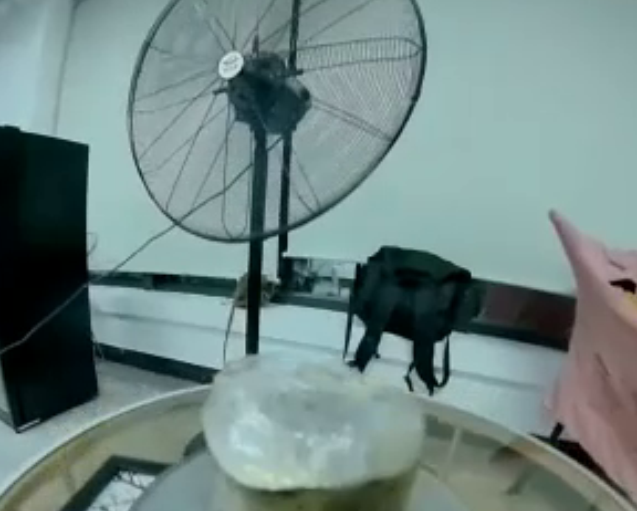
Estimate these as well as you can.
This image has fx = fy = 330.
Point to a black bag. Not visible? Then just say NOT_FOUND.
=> (410, 304)
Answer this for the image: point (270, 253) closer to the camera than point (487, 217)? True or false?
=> False
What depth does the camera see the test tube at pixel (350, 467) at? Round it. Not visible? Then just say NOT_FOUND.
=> NOT_FOUND
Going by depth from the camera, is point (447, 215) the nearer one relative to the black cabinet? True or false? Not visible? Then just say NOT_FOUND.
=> False
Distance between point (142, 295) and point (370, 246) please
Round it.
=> Looks like 4 ft.
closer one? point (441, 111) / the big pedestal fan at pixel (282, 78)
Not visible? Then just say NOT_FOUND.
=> Looks like the big pedestal fan at pixel (282, 78).
